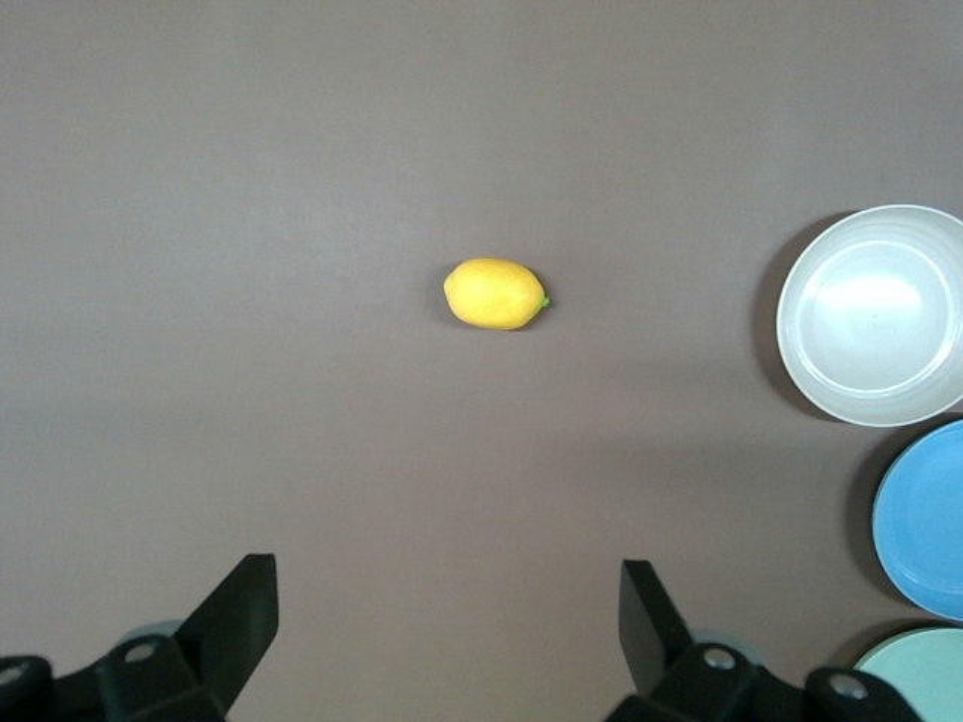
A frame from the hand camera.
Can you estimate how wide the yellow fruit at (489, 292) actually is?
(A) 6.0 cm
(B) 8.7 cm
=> A
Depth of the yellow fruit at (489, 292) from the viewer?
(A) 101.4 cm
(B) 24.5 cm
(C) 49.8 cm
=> C
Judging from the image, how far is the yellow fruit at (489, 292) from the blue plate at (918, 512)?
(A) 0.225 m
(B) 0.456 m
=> B
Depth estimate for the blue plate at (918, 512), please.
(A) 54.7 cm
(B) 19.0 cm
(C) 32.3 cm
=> A
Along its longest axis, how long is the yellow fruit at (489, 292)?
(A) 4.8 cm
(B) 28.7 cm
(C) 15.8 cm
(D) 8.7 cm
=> D
